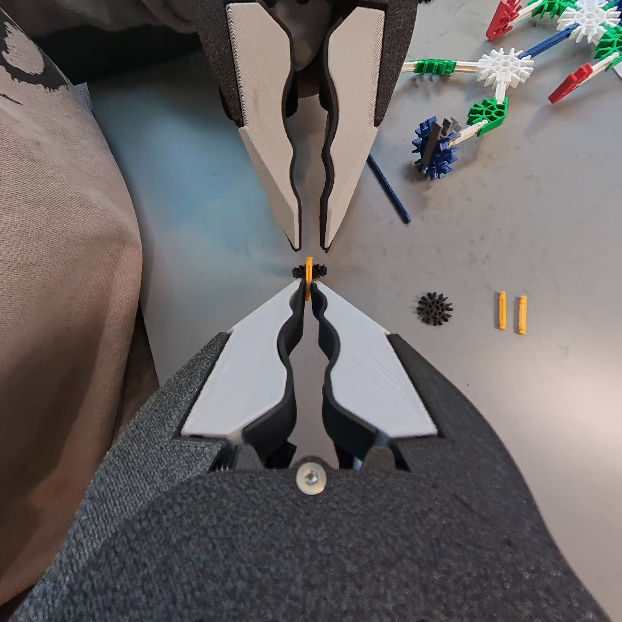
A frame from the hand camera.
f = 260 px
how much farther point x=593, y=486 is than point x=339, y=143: 2.8 cm
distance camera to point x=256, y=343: 9.1 cm
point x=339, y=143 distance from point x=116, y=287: 16.0 cm
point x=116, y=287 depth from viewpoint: 16.8 cm
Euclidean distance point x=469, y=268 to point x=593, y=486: 15.0 cm
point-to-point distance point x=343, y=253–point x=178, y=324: 12.7 cm
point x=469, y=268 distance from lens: 18.3 cm
